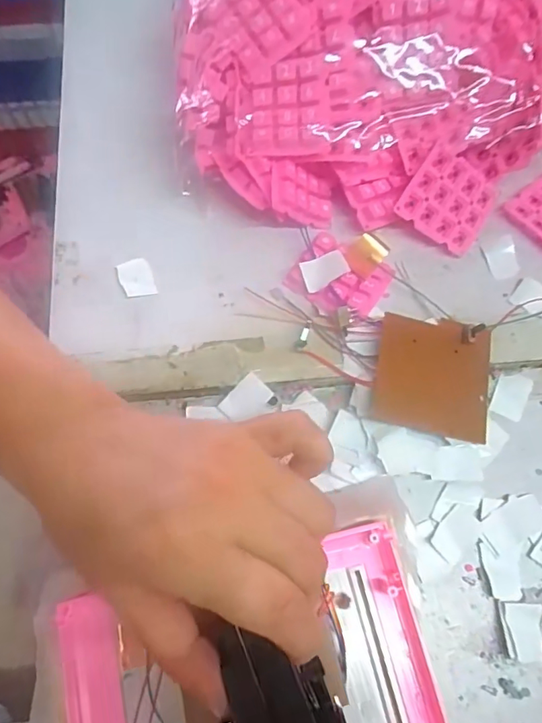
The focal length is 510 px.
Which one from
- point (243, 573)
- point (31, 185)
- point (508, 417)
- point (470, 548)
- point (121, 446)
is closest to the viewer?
point (243, 573)

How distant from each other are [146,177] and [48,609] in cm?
28.1

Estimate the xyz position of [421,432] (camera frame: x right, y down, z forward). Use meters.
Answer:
(0.090, 0.042, 0.302)

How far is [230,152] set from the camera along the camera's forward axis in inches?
12.34

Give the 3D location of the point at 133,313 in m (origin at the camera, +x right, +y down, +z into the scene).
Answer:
(-0.088, -0.031, 0.322)

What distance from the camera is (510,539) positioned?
0.947 ft

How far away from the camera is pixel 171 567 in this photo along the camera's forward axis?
0.167m

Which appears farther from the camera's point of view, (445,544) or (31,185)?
(31,185)

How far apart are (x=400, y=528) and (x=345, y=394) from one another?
0.295ft

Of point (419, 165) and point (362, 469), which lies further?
point (419, 165)

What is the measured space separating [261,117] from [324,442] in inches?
8.03

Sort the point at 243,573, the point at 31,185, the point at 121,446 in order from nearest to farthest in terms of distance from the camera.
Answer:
the point at 243,573, the point at 121,446, the point at 31,185

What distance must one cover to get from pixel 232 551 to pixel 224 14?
1.012ft

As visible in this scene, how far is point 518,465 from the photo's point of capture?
30.7 cm

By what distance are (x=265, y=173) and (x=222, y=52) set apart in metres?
0.071

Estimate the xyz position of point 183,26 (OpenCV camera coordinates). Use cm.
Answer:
(-5.7, -21.5, 32.9)

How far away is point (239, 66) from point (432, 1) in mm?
118

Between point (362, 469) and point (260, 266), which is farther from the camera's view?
point (260, 266)

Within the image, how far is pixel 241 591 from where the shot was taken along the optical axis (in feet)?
0.553

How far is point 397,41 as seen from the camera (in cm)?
31.3

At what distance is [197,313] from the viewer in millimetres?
325

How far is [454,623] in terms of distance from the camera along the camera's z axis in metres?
0.275

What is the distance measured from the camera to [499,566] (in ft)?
0.930
